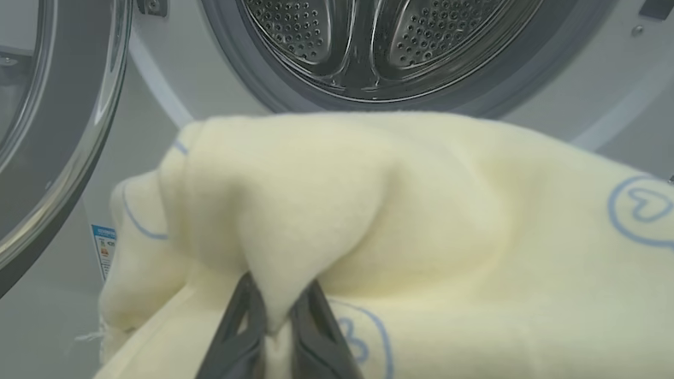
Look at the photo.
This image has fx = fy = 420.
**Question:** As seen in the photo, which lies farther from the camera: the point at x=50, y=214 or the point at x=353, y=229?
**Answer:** the point at x=50, y=214

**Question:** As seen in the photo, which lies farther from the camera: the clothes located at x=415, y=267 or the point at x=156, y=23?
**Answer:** the point at x=156, y=23

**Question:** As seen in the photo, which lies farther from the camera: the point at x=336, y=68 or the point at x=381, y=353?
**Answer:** the point at x=336, y=68

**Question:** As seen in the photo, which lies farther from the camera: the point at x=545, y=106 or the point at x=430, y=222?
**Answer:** the point at x=545, y=106

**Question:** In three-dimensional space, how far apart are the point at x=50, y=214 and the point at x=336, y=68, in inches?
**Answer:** 12.9 inches

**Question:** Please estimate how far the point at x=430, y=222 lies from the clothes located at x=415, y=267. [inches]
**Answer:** 0.4 inches

